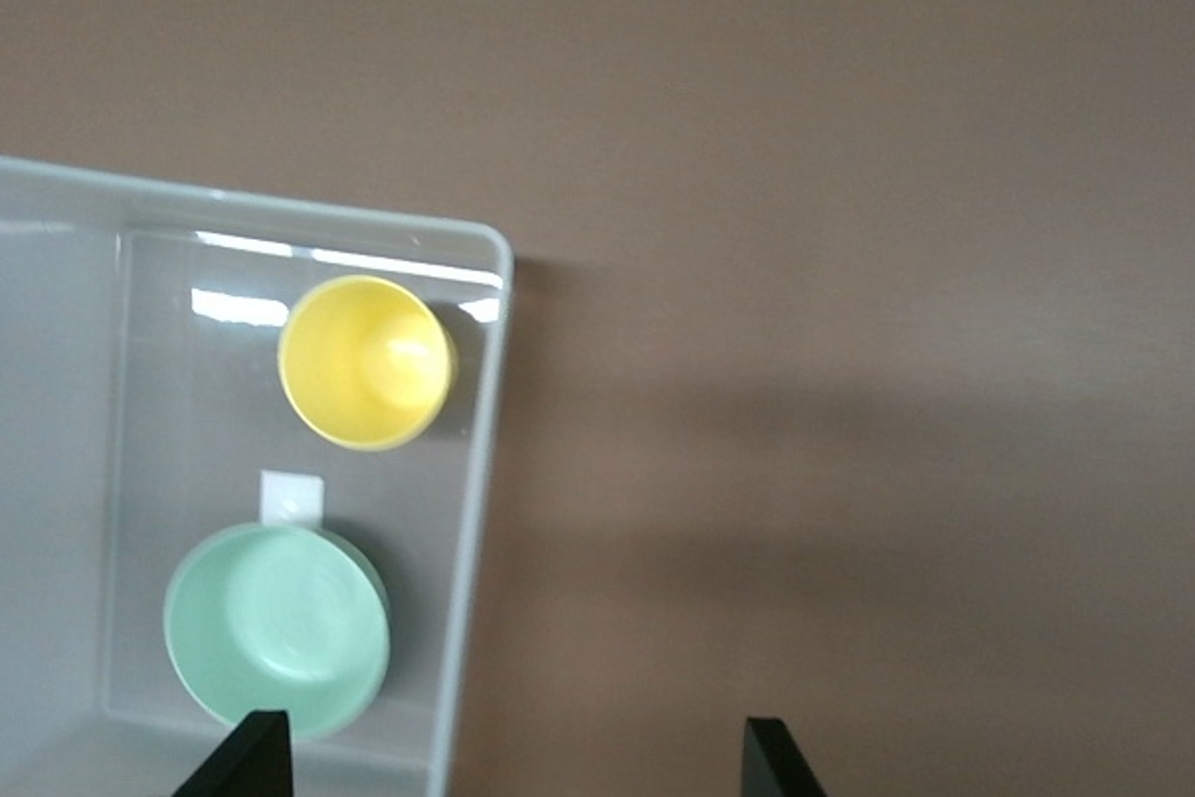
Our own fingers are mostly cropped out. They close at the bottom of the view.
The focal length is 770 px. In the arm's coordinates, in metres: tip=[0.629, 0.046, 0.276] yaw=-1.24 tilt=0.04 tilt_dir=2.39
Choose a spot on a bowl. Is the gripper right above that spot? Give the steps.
Bowl: at (277, 629)
Where the gripper would land: (567, 526)
Error right in the picture ≈ -0.174 m
Error up in the picture ≈ -0.060 m
Picture right, in the arm's axes = (cos(yaw), sin(yaw)) = (cos(-1.24), sin(-1.24)) = (0.325, -0.946)
Picture up, in the arm's axes = (-sin(yaw), cos(yaw)) = (0.946, 0.325)
Move = error right × picture right + error up × picture up = -0.174 × (0.325, -0.946) + (-0.060) × (0.946, 0.325) = (-0.113, 0.145) m
Goal = tip + move = (0.629, 0.046) + (-0.113, 0.145) = (0.516, 0.191) m
Distance to move = √((-0.113)² + 0.145²) = 0.184 m
Lined up (within 0.02 m)? 0.184 ≥ 0.02, so no
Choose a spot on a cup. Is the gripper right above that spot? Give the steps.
Cup: at (365, 360)
Where the gripper would land: (567, 526)
Error right in the picture ≈ -0.108 m
Error up in the picture ≈ 0.096 m
Picture right, in the arm's axes = (cos(yaw), sin(yaw)) = (cos(-1.24), sin(-1.24)) = (0.325, -0.946)
Picture up, in the arm's axes = (-sin(yaw), cos(yaw)) = (0.946, 0.325)
Move = error right × picture right + error up × picture up = -0.108 × (0.325, -0.946) + 0.096 × (0.946, 0.325) = (0.056, 0.133) m
Goal = tip + move = (0.629, 0.046) + (0.056, 0.133) = (0.685, 0.179) m
Distance to move = √(0.056² + 0.133²) = 0.144 m
Lined up (within 0.02 m)? 0.144 ≥ 0.02, so no
